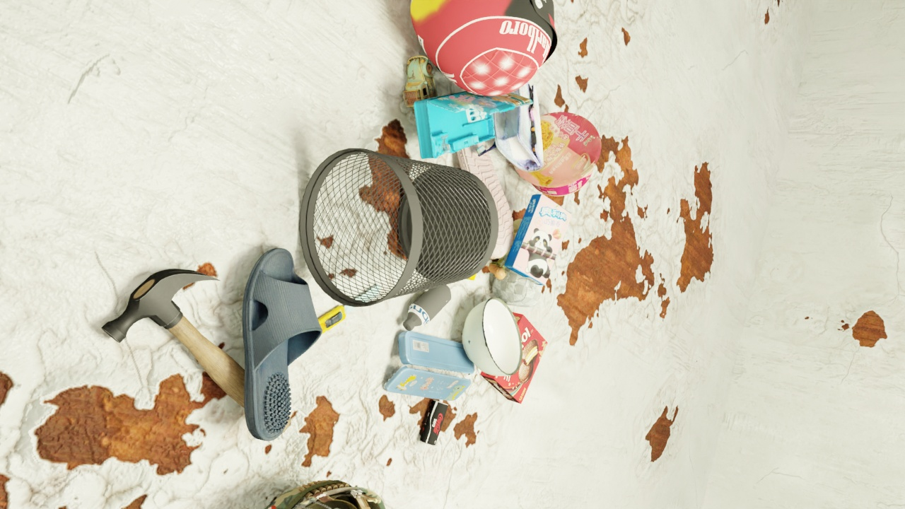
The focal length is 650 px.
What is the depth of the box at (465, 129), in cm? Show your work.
Opposite edges: (416, 126), (531, 102)
Actual span: about 19.6 cm
Apparent span = sqrt((531 - 416)^2 + (126 - 102)^2) = 117 px
Distance from the camera = focal length * actual span / apparent span = 650 * 19.6 / 117 = 108.9 cm
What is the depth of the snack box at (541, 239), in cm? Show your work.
Opposite edges: (555, 202), (522, 276)
Actual span: about 15.3 cm
Apparent span = sqrt((555 - 522)^2 + (276 - 202)^2) = 81 px
Distance from the camera = focal length * actual span / apparent span = 650 * 15.3 / 81 = 122.8 cm
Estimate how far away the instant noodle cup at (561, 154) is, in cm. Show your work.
Opposite edges: (580, 116), (542, 193)
Actual span: about 17.6 cm
Apparent span = sqrt((580 - 542)^2 + (193 - 116)^2) = 86 px
Distance from the camera = focal length * actual span / apparent span = 650 * 17.6 / 86 = 133.0 cm
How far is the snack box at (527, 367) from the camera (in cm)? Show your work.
Opposite edges: (533, 326), (499, 391)
Actual span: about 15.8 cm
Apparent span = sqrt((533 - 499)^2 + (391 - 326)^2) = 73 px
Distance from the camera = focal length * actual span / apparent span = 650 * 15.8 / 73 = 140.7 cm
